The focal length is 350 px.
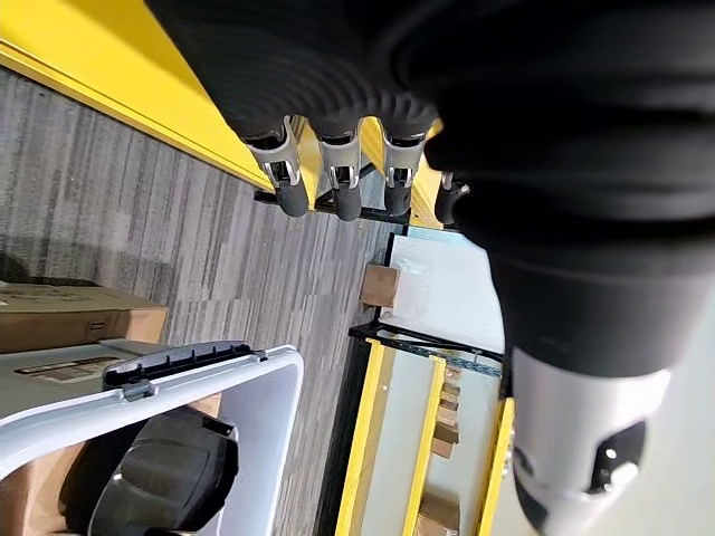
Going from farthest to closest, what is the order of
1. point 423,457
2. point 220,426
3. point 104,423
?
point 423,457 > point 220,426 > point 104,423

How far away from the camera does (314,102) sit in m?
0.082

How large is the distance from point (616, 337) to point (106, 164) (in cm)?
70.6

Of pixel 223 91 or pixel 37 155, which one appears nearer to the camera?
pixel 223 91

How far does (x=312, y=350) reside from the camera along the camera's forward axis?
126.8cm

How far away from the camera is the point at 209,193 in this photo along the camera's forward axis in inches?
29.75

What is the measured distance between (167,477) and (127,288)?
405mm

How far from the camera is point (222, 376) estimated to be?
31.8 cm

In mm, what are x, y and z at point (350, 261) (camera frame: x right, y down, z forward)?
(-64, -109, 1442)

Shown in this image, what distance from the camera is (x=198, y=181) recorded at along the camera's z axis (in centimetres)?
72.3

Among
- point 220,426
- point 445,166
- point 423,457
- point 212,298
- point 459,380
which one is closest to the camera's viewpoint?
point 445,166

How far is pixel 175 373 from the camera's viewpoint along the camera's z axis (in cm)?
27.9

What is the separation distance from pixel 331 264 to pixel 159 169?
70.7 cm

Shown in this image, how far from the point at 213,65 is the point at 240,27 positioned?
1.4 centimetres

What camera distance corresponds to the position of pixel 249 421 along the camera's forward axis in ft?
1.554

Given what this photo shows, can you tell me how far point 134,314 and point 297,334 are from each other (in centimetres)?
68.6

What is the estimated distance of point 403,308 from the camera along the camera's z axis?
1.755m

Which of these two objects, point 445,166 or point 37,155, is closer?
point 445,166

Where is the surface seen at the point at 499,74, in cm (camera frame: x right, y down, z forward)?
(1.9, -3.0, 4.9)

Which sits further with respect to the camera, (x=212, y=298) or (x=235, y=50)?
(x=212, y=298)

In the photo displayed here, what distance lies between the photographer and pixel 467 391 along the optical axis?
1.617 m

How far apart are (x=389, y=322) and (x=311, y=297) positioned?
2.155ft

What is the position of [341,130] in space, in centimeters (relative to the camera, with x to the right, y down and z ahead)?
(-0.9, -5.6, 12.3)
